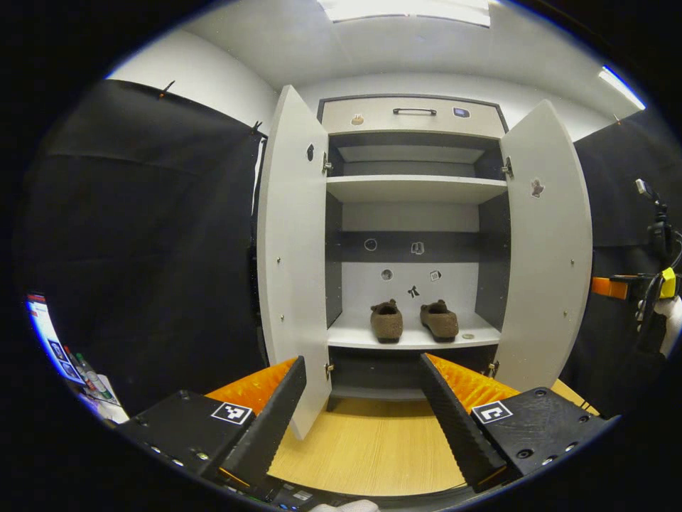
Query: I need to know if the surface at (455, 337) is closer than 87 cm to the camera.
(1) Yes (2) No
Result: 1
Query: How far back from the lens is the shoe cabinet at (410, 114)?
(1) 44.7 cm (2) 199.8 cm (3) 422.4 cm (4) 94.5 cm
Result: 1
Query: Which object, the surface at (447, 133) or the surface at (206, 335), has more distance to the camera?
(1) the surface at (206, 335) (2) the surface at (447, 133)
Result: 1
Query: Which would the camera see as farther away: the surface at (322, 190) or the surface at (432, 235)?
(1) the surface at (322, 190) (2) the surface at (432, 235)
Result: 2
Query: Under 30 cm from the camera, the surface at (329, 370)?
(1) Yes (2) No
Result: 2
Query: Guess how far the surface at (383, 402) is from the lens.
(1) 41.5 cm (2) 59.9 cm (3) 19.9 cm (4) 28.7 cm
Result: 2
